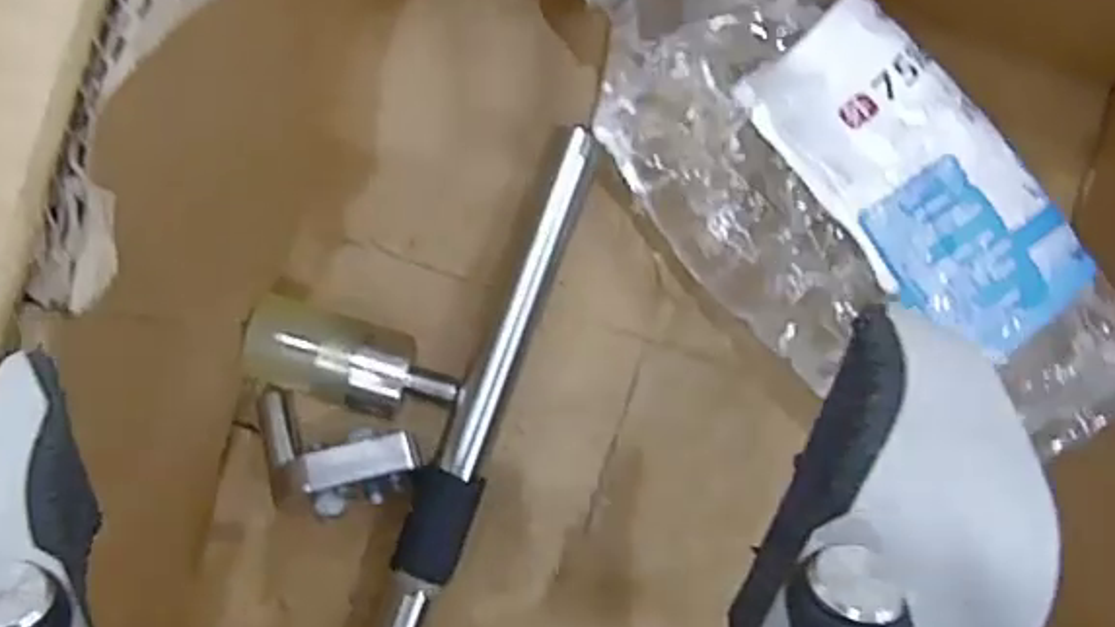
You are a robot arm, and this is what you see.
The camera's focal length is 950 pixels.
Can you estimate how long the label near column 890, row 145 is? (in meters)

Estimated 0.089 meters.

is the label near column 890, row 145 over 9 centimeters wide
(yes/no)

no

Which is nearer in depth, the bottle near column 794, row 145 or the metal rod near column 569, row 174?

The bottle is closer to the camera.

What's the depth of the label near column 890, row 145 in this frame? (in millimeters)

221 millimeters from the camera.

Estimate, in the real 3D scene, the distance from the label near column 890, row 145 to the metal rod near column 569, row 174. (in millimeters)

Just about 85 millimeters.

